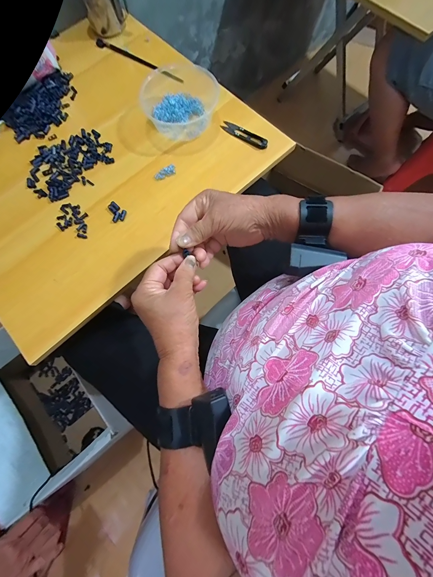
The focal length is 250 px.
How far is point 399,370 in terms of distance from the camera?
0.151m

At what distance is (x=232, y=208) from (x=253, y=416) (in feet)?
0.704

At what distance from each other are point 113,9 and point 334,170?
2.247ft

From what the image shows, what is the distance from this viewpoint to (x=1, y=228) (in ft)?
1.485

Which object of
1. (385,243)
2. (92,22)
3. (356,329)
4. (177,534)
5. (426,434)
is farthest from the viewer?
(92,22)

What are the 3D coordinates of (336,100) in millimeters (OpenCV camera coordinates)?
(580, -905, 1205)

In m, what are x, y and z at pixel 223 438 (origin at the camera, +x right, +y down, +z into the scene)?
(0.006, 0.122, 0.203)

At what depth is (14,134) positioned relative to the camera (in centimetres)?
50.2

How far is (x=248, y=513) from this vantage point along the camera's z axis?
160 mm

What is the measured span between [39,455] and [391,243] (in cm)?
91.6

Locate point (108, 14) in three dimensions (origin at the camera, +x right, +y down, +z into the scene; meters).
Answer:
(-0.232, -0.591, 0.539)

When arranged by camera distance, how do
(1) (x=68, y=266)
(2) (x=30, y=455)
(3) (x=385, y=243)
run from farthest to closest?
(2) (x=30, y=455) > (1) (x=68, y=266) > (3) (x=385, y=243)

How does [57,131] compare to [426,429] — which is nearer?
[426,429]

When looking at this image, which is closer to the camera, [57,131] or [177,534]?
[177,534]

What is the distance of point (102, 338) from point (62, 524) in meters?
0.676

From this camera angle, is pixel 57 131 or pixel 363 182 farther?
pixel 363 182

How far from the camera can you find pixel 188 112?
49.6 cm

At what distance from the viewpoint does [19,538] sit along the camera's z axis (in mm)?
448

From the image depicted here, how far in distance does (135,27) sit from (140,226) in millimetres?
504

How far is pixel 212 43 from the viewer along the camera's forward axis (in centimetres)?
84.2

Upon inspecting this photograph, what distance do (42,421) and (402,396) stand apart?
100.9 centimetres

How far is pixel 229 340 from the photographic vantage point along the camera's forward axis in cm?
30.9

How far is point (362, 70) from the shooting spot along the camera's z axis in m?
1.120
